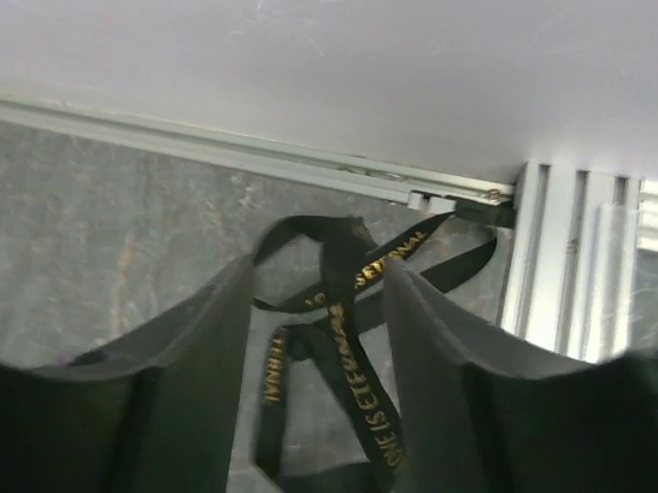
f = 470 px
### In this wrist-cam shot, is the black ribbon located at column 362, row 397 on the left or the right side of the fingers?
Right

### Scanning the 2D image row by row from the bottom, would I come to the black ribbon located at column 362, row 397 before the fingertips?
Yes

